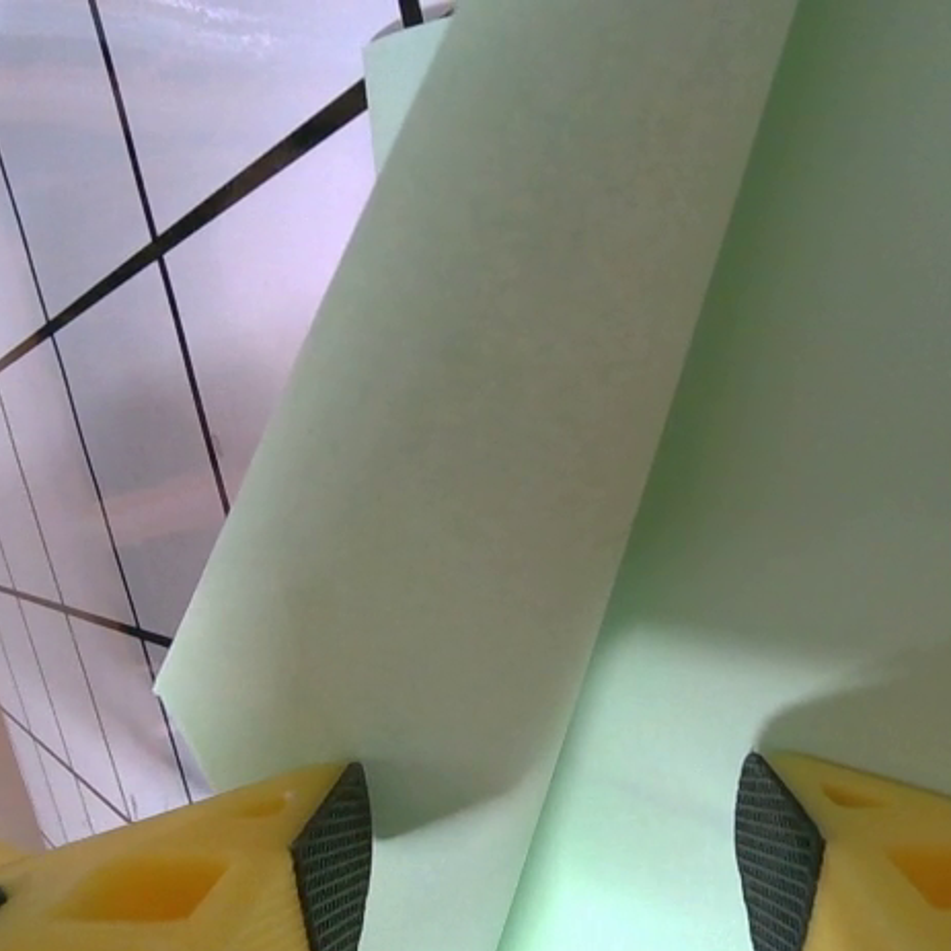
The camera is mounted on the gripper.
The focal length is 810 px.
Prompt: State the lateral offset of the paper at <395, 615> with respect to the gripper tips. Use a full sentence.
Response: The lateral move that lines the hand up with the paper at <395, 615> is 1.8 centimeters to the left.

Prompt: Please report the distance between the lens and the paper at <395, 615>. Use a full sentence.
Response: The paper at <395, 615> sits 9.1 centimeters from the camera.

